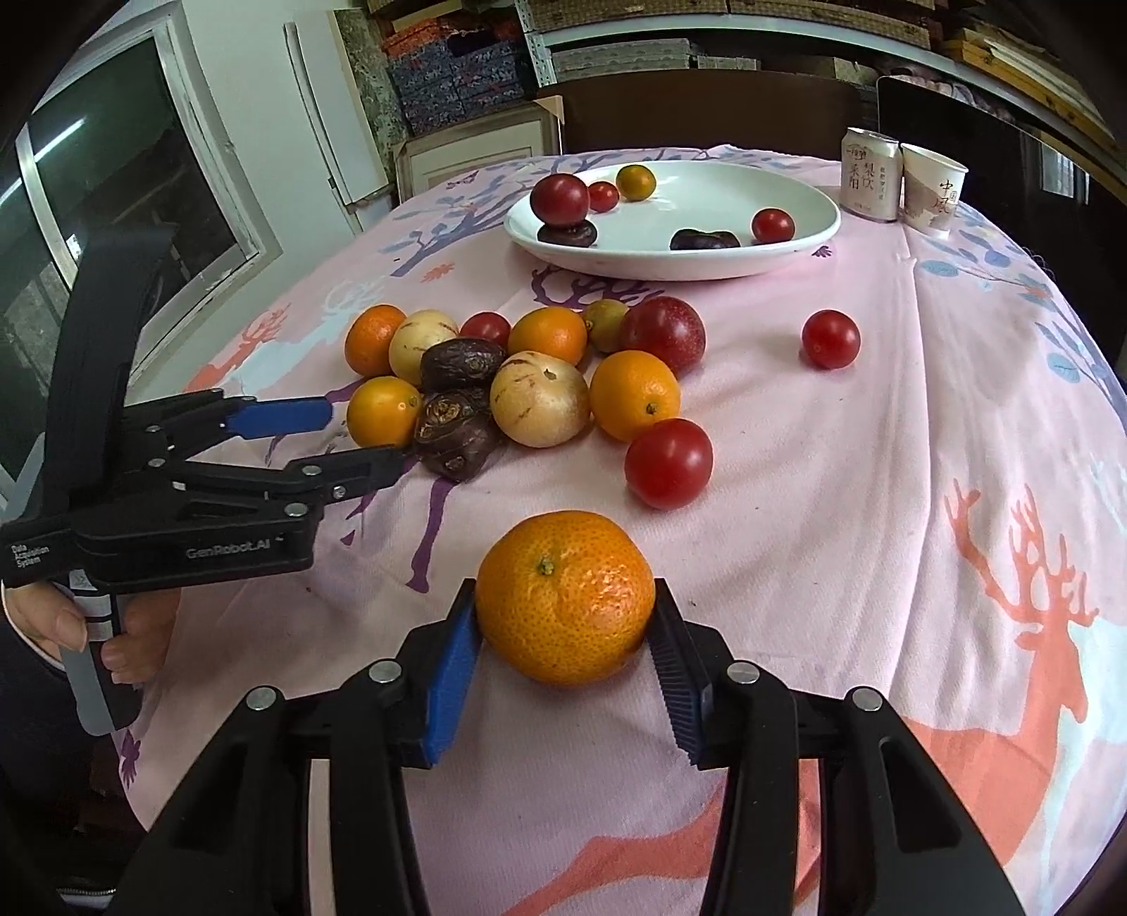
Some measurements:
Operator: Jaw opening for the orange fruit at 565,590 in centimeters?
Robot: Just about 4.3 centimeters.
